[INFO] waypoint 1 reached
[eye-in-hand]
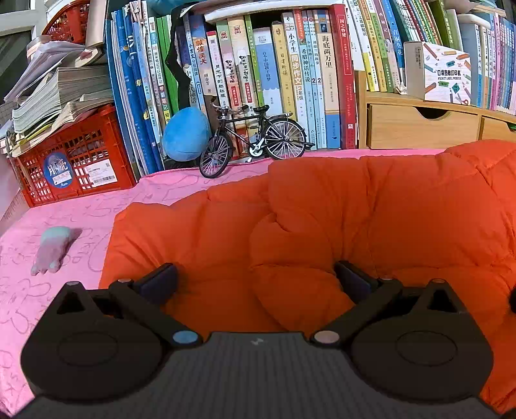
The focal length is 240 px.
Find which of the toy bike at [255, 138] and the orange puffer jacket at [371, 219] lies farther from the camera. toy bike
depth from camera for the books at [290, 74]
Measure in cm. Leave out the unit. 32.0
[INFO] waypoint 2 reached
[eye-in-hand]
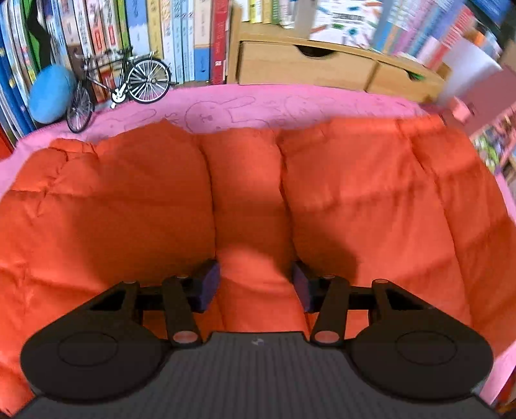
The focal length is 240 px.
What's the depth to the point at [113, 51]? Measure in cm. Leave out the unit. 21.7
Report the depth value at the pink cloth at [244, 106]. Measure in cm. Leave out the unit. 27.5
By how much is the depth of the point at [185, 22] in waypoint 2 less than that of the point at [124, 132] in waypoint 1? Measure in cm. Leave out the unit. 7.7
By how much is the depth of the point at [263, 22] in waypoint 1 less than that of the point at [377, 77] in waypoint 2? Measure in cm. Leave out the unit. 6.0
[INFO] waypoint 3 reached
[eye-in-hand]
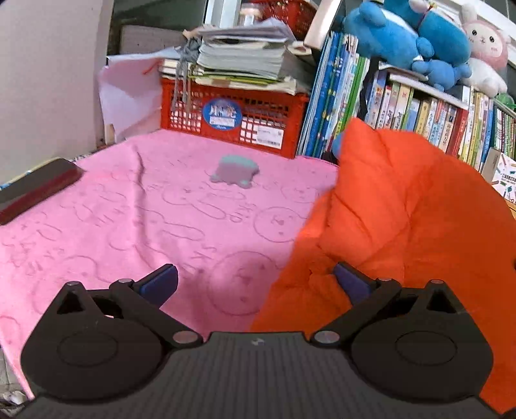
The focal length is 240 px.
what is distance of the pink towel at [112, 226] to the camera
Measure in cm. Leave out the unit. 22.9
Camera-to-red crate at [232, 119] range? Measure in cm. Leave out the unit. 51.7
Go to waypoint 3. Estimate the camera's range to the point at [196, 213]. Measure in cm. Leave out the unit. 27.4
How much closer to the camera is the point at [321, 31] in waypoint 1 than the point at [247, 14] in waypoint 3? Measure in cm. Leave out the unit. 11.2
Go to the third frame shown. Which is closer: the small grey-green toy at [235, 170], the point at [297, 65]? small grey-green toy at [235, 170]
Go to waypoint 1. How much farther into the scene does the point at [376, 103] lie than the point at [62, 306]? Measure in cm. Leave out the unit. 22.7
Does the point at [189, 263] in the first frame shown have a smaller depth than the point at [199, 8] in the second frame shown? Yes
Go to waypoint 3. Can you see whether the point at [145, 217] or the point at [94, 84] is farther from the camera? point at [94, 84]
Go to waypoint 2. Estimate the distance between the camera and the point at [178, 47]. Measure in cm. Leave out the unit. 25.5
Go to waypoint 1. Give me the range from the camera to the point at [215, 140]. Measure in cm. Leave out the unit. 32.4
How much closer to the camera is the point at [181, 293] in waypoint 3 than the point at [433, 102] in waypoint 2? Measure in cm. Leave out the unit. 21.3
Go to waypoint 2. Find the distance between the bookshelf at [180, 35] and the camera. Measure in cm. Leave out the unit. 24.5
